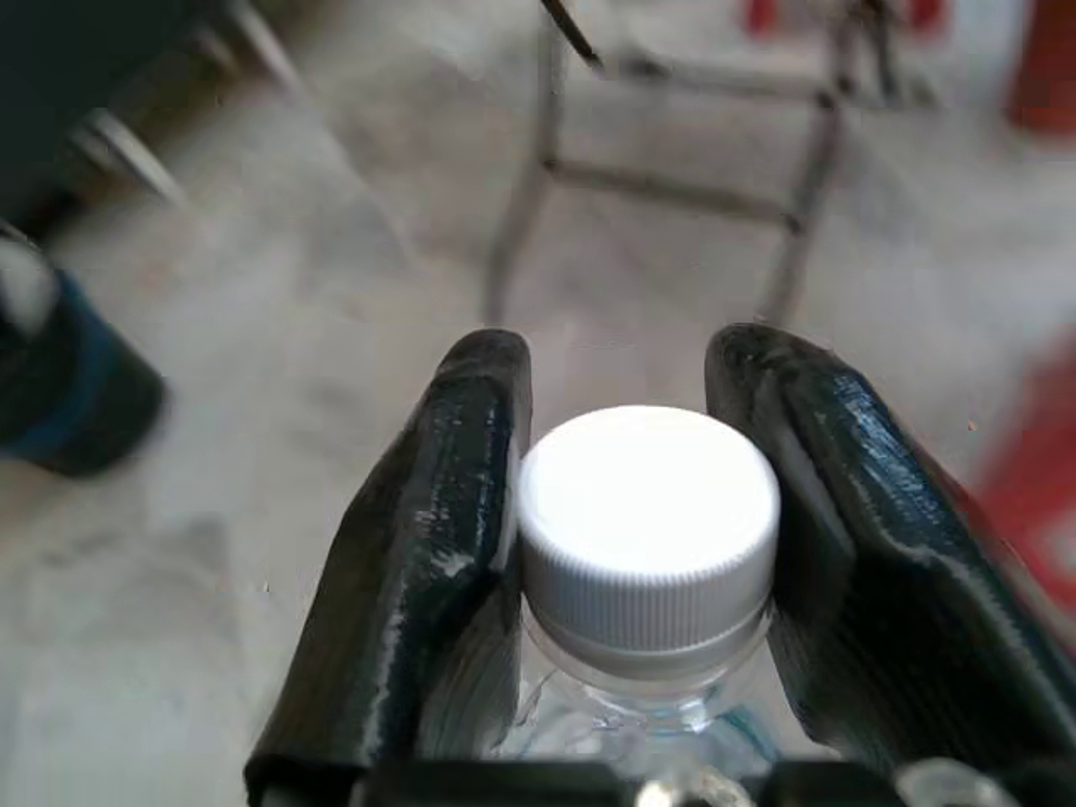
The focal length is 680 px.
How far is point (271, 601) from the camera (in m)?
0.913
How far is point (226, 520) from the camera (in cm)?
99.4
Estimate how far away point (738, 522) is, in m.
0.064
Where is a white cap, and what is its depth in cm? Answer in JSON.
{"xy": [651, 503], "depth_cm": 6.7}
